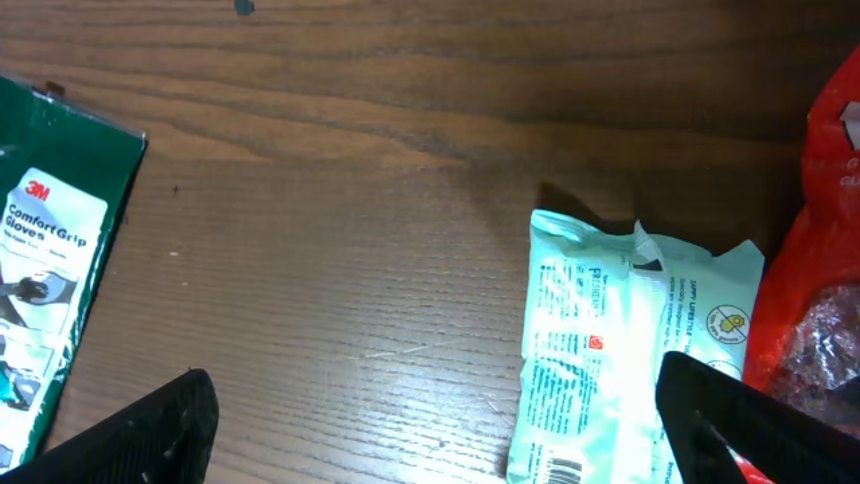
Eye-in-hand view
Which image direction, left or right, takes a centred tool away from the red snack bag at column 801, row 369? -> Left.
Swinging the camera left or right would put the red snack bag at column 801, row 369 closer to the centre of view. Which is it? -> Right.
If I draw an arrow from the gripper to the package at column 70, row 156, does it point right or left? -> Left.
